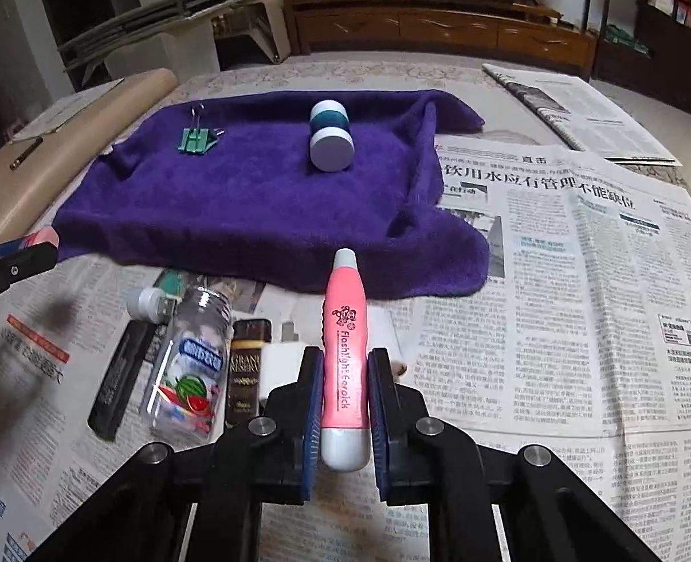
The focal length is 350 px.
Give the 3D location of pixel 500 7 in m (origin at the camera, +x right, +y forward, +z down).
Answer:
(0.845, 1.349, -1.468)

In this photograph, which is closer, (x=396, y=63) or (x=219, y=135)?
(x=219, y=135)

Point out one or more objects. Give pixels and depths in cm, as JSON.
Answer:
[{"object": "dark box", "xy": [247, 371], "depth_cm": 17.6}, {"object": "clip", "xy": [195, 139], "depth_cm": 33.2}, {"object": "black bar", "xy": [121, 377], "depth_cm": 17.8}, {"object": "towel", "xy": [252, 210], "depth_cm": 26.4}, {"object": "pink flashlight earpick", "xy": [345, 354], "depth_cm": 12.0}, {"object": "small white cap", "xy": [146, 302], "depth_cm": 19.7}]

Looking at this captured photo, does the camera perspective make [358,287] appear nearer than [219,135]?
Yes

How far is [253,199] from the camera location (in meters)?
0.272

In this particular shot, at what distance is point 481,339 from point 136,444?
206 millimetres

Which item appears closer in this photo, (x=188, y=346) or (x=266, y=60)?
(x=188, y=346)

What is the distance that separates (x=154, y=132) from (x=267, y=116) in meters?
0.144

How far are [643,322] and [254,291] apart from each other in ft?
0.860

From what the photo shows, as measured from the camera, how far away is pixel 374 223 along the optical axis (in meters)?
0.240

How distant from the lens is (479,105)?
36.3 centimetres

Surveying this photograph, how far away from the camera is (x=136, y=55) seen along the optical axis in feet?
3.747

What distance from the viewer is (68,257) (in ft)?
0.870

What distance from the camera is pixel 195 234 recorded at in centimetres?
21.0

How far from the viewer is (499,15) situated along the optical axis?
142.0 centimetres

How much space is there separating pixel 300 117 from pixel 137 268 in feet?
0.738

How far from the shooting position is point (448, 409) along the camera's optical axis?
164 mm

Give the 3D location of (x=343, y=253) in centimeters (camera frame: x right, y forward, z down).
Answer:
(-0.1, 14.9, -1.2)
